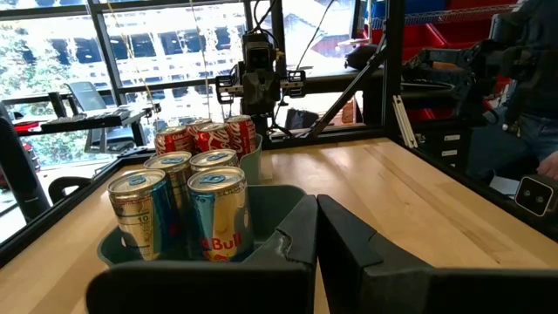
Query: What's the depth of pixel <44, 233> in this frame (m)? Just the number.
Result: 0.461
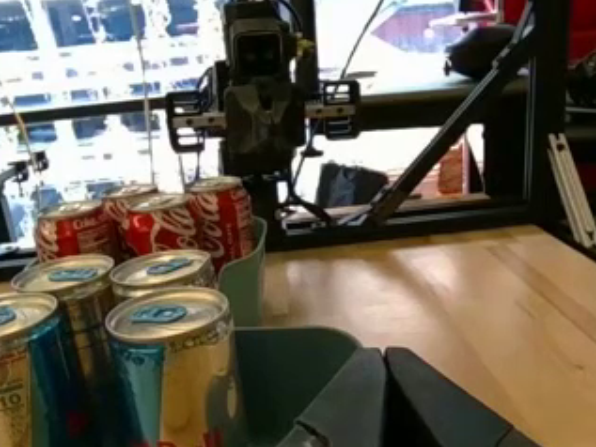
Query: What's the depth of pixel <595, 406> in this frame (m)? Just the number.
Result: 0.400
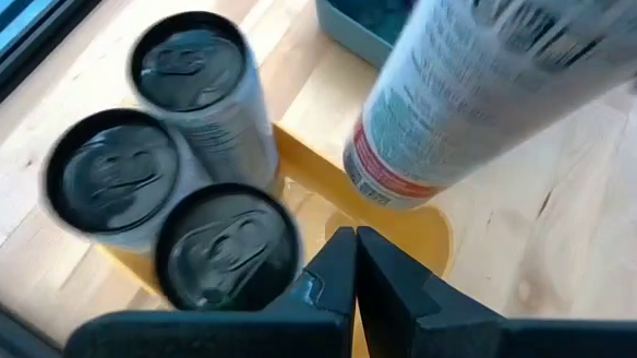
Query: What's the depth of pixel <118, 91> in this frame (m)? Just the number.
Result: 0.337
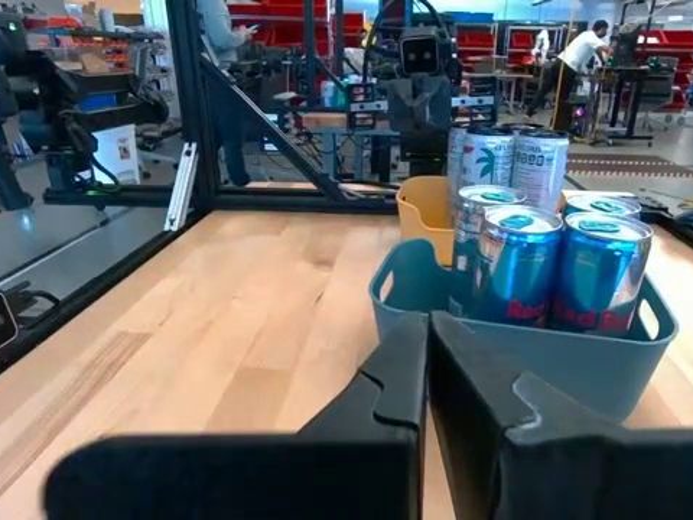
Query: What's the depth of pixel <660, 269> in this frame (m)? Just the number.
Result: 0.547
